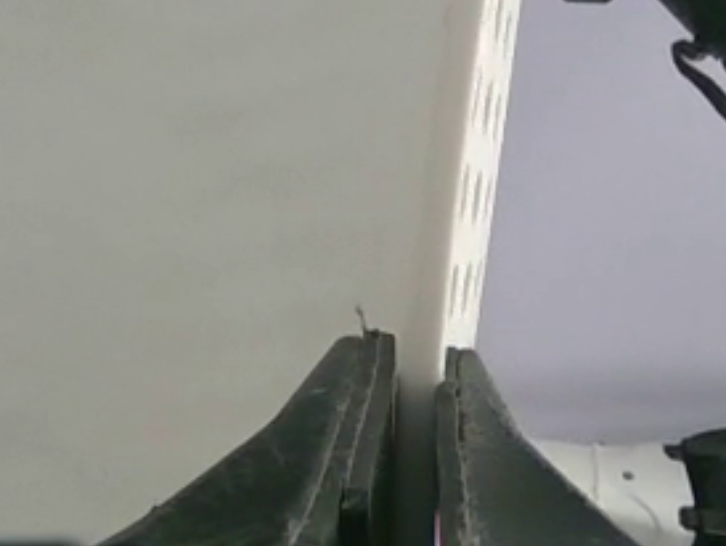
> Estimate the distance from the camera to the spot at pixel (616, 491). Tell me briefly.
Maybe 55.7 centimetres.
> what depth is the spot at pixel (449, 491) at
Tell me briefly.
Approximately 9.1 centimetres.
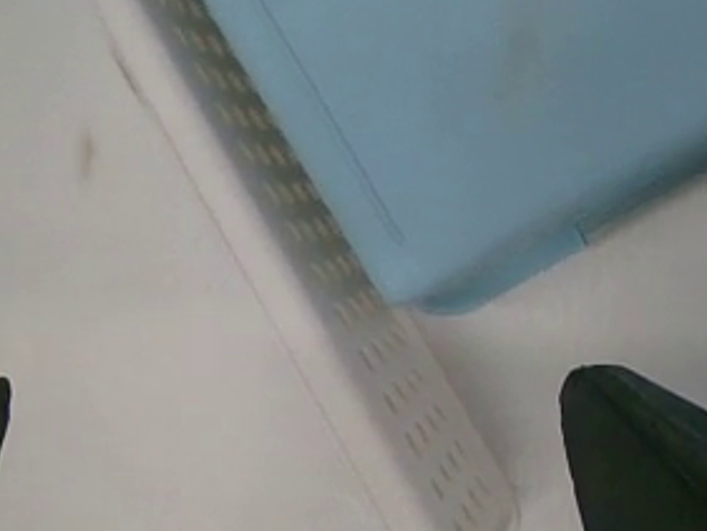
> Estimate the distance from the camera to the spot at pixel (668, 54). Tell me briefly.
Maybe 26.4 centimetres.
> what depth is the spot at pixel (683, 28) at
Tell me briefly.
Approximately 26.3 centimetres.
